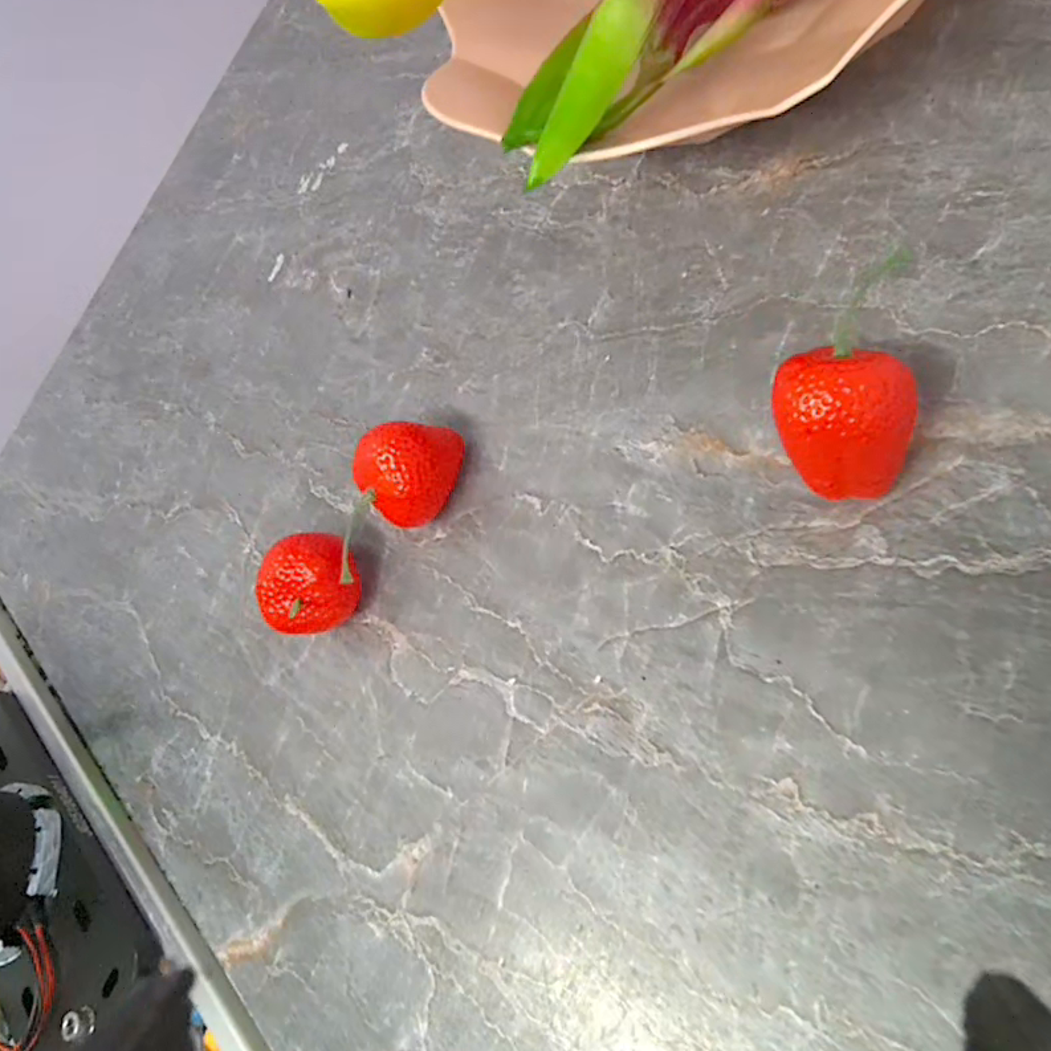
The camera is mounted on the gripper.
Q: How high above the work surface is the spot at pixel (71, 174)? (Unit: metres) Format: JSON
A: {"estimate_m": 0.028}
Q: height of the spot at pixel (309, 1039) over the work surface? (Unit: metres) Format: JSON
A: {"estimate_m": 0.000}
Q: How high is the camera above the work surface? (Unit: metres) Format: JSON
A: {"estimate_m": 0.254}
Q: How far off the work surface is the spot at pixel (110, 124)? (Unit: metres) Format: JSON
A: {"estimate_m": 0.025}
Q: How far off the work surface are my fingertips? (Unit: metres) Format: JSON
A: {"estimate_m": 0.162}
